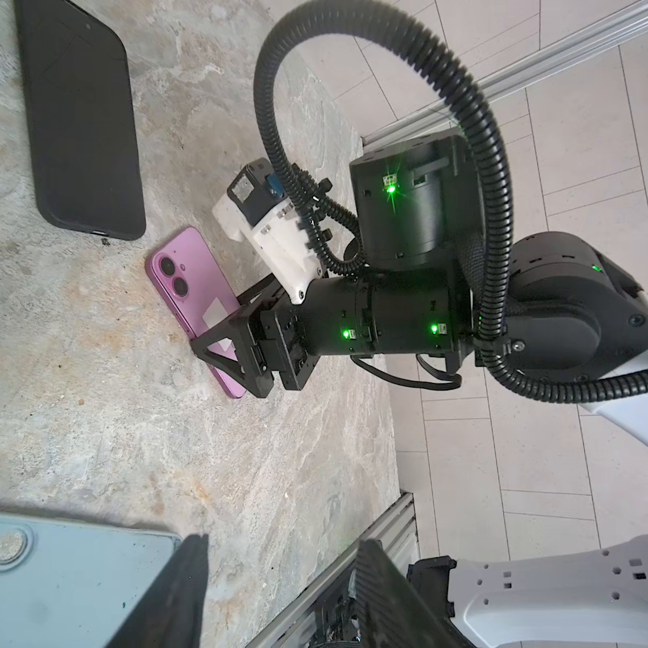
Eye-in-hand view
### In a swap of the purple phone at (183, 271) and the black phone at (72, 50), is the purple phone at (183, 271)'s trip across the image toward the right or left?
left

### If you swept your gaze across the photo from one side edge to the other, which edge, left or right, should you start from to reach the black phone at (72, 50) as late as possible?
right

### Taking the purple phone at (183, 271) as zero, is the gripper's sideways error toward the camera's left or right?
right

